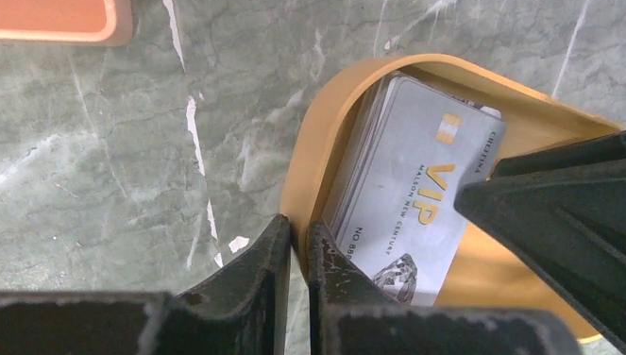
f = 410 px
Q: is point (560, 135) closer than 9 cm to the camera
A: no
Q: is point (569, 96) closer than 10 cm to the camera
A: no
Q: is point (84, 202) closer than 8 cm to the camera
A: no
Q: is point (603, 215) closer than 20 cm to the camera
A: yes
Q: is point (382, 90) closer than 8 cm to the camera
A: no
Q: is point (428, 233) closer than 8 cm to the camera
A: no
